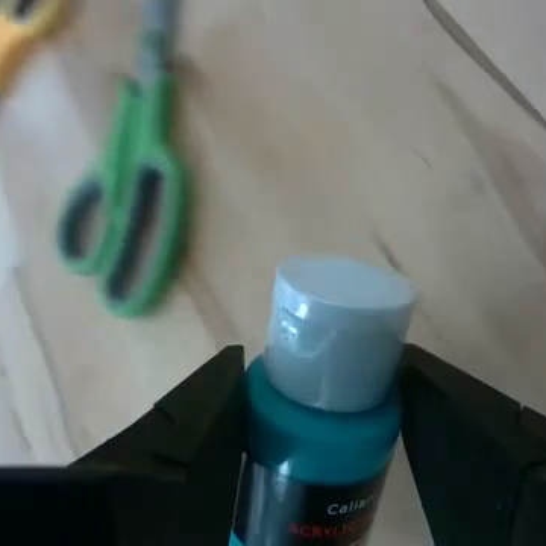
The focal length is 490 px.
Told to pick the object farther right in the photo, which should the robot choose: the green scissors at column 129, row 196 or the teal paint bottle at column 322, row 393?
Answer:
The teal paint bottle
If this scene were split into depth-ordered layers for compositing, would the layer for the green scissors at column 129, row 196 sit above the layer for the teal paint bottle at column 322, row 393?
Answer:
No
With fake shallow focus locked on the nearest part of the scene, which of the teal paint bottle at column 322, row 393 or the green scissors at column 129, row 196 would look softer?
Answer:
The green scissors
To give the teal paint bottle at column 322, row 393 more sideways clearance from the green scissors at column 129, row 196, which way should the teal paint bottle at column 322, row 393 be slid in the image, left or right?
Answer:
Right
